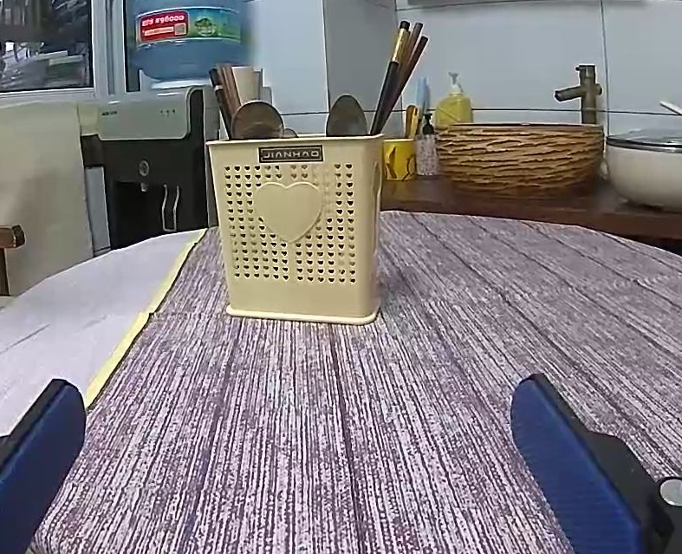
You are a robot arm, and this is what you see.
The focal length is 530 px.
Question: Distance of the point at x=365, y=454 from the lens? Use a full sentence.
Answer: The depth of the point at x=365, y=454 is 272 mm.

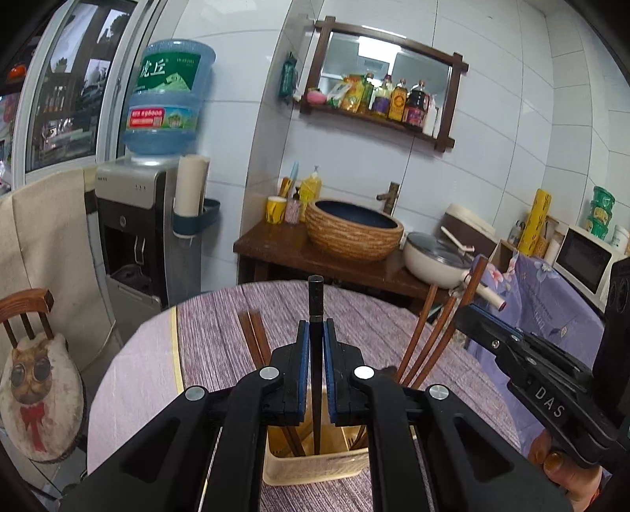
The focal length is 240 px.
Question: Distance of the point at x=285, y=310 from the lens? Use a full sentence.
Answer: The depth of the point at x=285, y=310 is 531 mm.

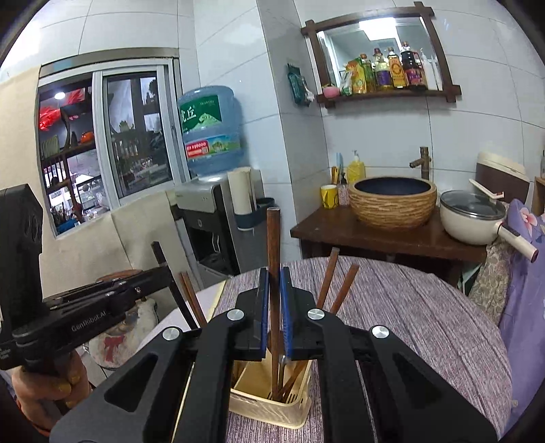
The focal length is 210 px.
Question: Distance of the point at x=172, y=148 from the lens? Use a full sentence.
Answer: The depth of the point at x=172, y=148 is 949 mm.

